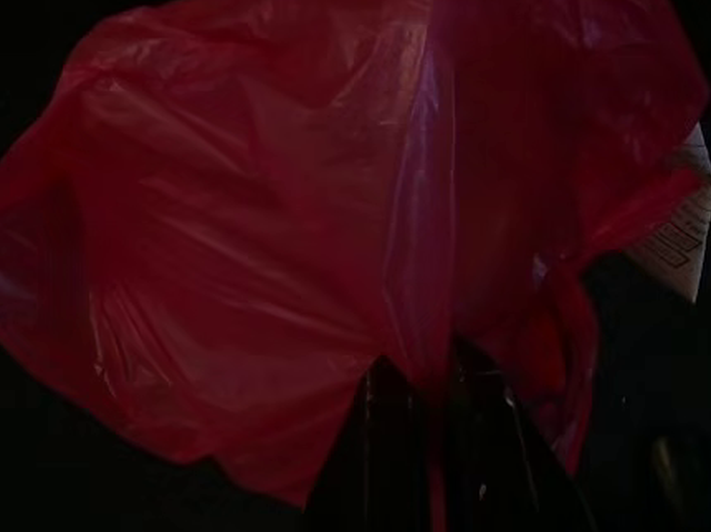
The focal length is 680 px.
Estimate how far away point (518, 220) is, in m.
0.124
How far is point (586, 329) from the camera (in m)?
0.137
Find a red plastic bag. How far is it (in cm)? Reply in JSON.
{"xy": [362, 151], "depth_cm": 10.4}
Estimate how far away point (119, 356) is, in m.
0.149
